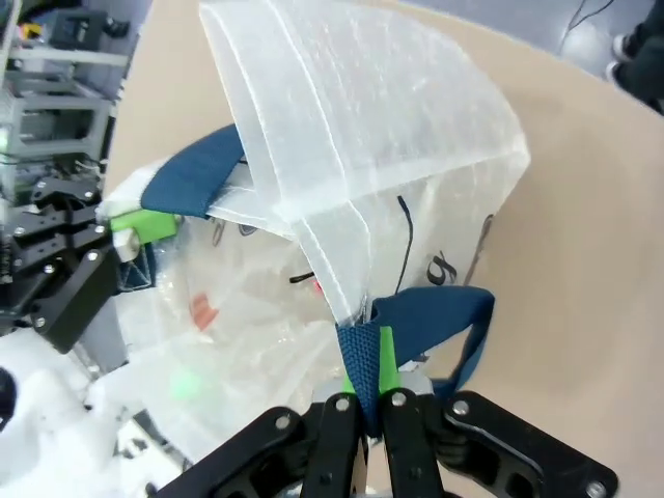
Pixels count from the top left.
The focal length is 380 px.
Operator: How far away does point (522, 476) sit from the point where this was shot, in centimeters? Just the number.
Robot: 7.1
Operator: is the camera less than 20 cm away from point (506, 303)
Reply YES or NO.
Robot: NO
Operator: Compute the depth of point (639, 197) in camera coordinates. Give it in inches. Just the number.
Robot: 10.6
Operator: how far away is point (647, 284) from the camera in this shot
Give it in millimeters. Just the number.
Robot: 273
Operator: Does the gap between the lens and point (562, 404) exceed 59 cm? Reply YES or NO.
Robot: NO
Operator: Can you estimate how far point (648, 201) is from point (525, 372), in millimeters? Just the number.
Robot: 220
